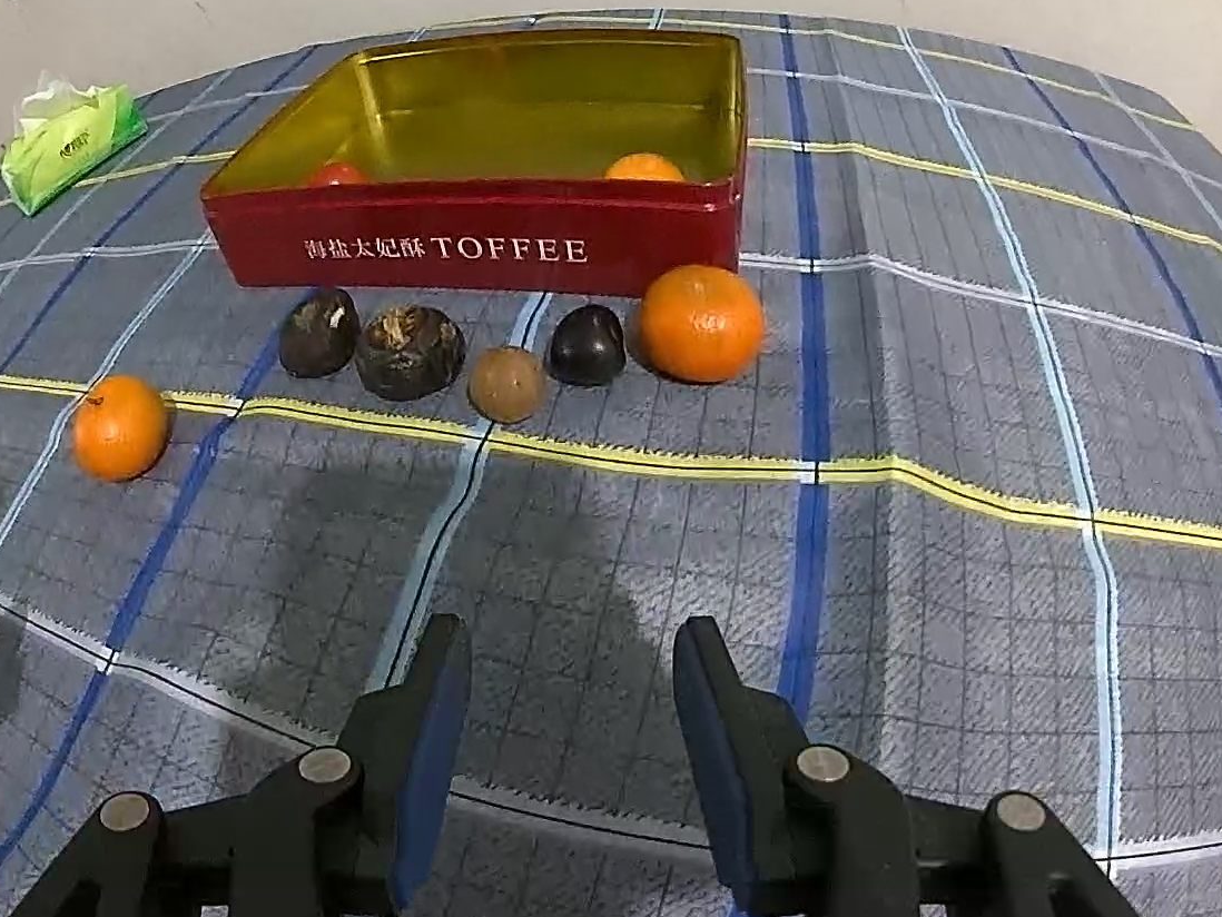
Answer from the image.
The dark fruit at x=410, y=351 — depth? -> 0.220 meters
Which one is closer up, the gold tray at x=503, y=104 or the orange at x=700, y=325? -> The orange
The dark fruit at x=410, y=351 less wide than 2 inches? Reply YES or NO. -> YES
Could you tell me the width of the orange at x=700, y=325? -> 0.040 meters
